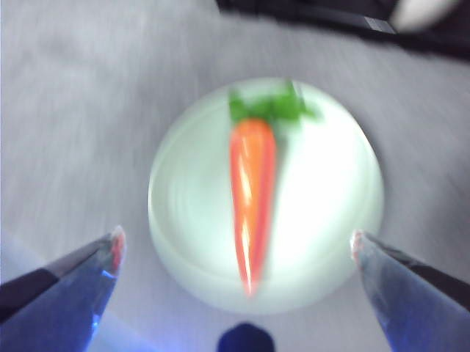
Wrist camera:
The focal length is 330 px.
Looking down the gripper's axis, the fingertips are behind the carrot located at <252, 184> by 13.8cm.
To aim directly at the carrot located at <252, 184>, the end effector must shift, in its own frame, down.
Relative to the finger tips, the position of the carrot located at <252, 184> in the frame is higher.
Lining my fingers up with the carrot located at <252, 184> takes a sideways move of 1.0cm to the right.
